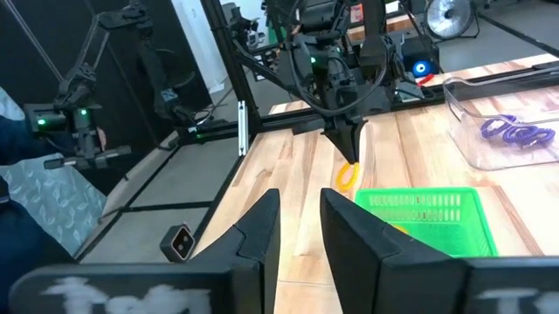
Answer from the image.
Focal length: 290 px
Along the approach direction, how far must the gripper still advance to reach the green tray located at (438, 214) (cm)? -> 24.5
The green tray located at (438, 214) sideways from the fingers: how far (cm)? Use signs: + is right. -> 21.2
